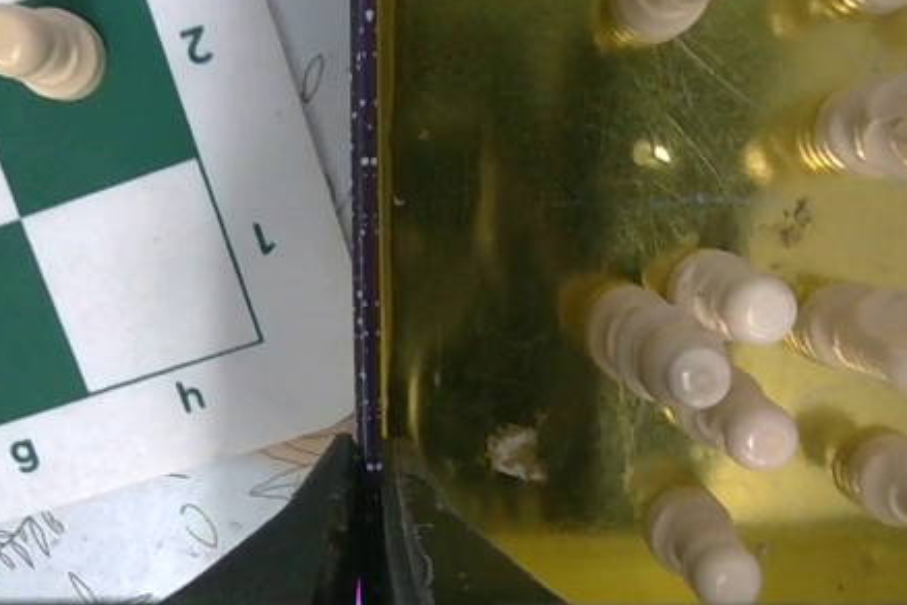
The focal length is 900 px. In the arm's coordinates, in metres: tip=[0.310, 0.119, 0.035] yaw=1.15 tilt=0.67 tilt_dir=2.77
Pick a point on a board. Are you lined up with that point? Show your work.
Board: pixel (36, 328)
Spot straight below the gripper: (372, 460)
Offset right in the picture: about -0.068 m
Offset up in the picture: about 0.017 m
Picture right, in the arm's axes = (cos(yaw), sin(yaw)) = (cos(1.15), sin(1.15)) = (0.408, 0.913)
Picture up, in the arm's axes = (-sin(yaw), cos(yaw)) = (-0.913, 0.408)
Move = offset right * picture right + offset up * picture up = -0.068 * (0.408, 0.913) + 0.017 * (-0.913, 0.408) = (-0.043, -0.055) m
Goal = tip + move = (0.310, 0.119) + (-0.043, -0.055) = (0.267, 0.064) m
Length of the move = sqrt((-0.043)^2 + (-0.055)^2) = 0.070 m
Lined up (within 0.02 m)? 0.070 >= 0.02, so no
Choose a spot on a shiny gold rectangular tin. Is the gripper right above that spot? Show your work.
Shiny gold rectangular tin: pixel (578, 154)
Spot straight below the gripper: (372, 460)
Offset right in the picture: about 0.037 m
Offset up in the picture: about 0.049 m
Picture right, in the arm's axes = (cos(yaw), sin(yaw)) = (cos(1.15), sin(1.15)) = (0.408, 0.913)
Picture up, in the arm's axes = (-sin(yaw), cos(yaw)) = (-0.913, 0.408)
Move = offset right * picture right + offset up * picture up = 0.037 * (0.408, 0.913) + 0.049 * (-0.913, 0.408) = (-0.030, 0.054) m
Goal = tip + move = (0.310, 0.119) + (-0.030, 0.054) = (0.280, 0.173) m
Length of the move = sqrt((-0.030)^2 + 0.054^2) = 0.062 m
Lined up (within 0.02 m)? 0.062 >= 0.02, so no
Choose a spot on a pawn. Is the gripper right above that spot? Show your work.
Pawn: pixel (36, 44)
Spot straight below the gripper: (372, 460)
Offset right in the picture: about -0.053 m
Offset up in the picture: about 0.067 m
Picture right, in the arm's axes = (cos(yaw), sin(yaw)) = (cos(1.15), sin(1.15)) = (0.408, 0.913)
Picture up, in the arm's axes = (-sin(yaw), cos(yaw)) = (-0.913, 0.408)
Move = offset right * picture right + offset up * picture up = -0.053 * (0.408, 0.913) + 0.067 * (-0.913, 0.408) = (-0.083, -0.021) m
Goal = tip + move = (0.310, 0.119) + (-0.083, -0.021) = (0.227, 0.098) m
Length of the move = sqrt((-0.083)^2 + (-0.021)^2) = 0.086 m
Lined up (within 0.02 m)? 0.086 >= 0.02, so no
